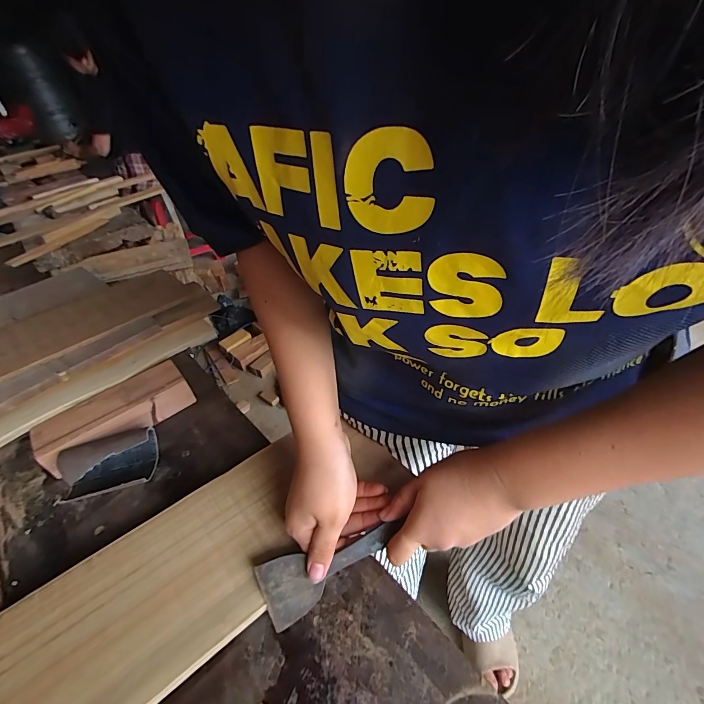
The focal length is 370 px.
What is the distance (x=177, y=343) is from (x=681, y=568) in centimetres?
135.0

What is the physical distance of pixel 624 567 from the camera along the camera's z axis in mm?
1006

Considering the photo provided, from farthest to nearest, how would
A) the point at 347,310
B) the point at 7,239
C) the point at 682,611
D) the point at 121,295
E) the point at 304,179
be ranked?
the point at 7,239 → the point at 682,611 → the point at 121,295 → the point at 347,310 → the point at 304,179

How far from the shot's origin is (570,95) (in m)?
0.113

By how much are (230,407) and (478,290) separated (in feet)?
1.410

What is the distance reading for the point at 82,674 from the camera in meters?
0.286

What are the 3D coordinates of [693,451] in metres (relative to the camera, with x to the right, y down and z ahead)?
(0.195, 0.057, 0.214)

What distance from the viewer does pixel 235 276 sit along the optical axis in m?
2.379

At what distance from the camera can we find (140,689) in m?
0.280

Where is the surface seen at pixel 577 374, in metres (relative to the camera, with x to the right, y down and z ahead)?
(0.137, 0.014, 0.227)

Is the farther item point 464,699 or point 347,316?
point 464,699

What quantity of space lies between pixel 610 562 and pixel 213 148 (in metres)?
1.322

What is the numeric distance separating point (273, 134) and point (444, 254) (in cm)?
9.4

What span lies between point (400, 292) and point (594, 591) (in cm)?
117.6

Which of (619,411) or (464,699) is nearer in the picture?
(619,411)

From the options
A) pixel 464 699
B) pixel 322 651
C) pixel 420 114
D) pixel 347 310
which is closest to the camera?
pixel 420 114

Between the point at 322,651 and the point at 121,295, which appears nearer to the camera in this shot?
the point at 322,651

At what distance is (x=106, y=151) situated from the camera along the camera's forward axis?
2.098 m

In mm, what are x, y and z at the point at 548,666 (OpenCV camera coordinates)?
(451, 723, 858)

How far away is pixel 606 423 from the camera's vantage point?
9.84 inches

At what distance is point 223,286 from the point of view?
2.281m

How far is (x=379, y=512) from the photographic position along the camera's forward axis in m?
0.352
